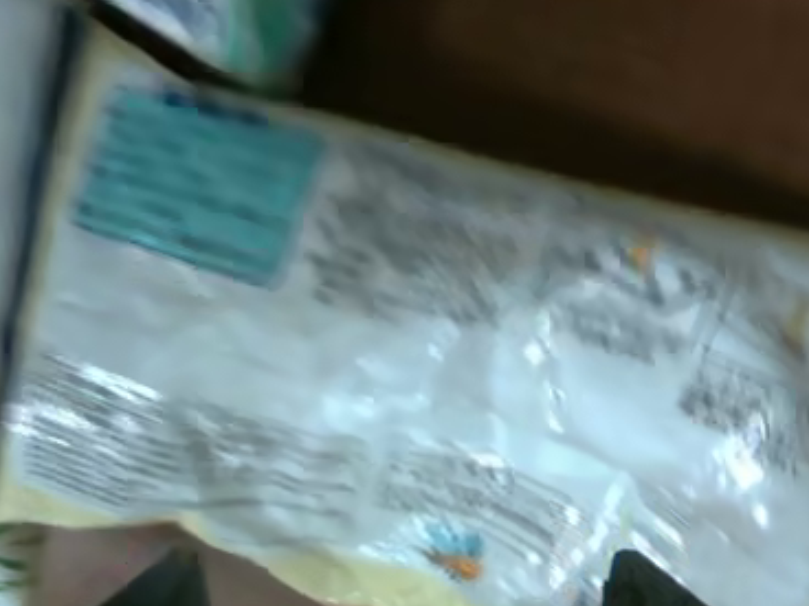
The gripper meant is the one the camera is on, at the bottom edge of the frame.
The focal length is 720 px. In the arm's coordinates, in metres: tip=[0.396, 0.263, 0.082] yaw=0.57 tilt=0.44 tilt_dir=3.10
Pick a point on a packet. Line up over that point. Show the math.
Packet: at (478, 374)
Where the gripper would land: (496, 454)
Offset right in the picture: about -0.004 m
Offset up in the picture: about 0.017 m
Picture right, in the arm's axes = (cos(yaw), sin(yaw)) = (cos(0.57), sin(0.57)) = (0.842, 0.540)
Picture up, in the arm's axes = (-sin(yaw), cos(yaw)) = (-0.540, 0.842)
Move = offset right * picture right + offset up * picture up = -0.004 * (0.842, 0.540) + 0.017 * (-0.540, 0.842) = (-0.013, 0.012) m
Goal = tip + move = (0.396, 0.263) + (-0.013, 0.012) = (0.383, 0.275) m
Distance to move = sqrt((-0.013)^2 + 0.012^2) = 0.018 m
Lined up before the move (within 0.02 m)? 0.018 < 0.02, so yes
